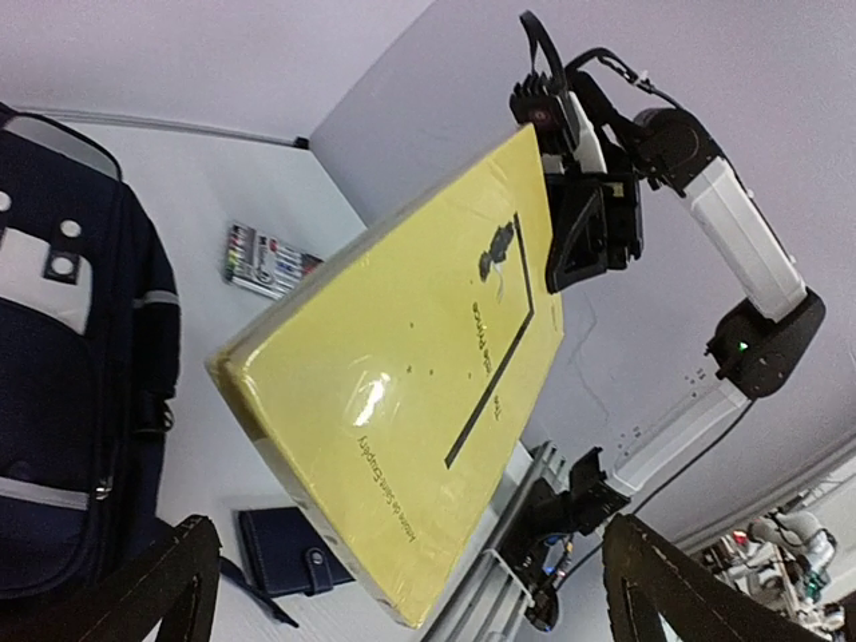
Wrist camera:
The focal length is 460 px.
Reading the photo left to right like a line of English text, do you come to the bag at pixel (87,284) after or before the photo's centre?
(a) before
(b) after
(a)
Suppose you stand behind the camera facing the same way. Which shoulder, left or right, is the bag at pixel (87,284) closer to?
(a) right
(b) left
(b)
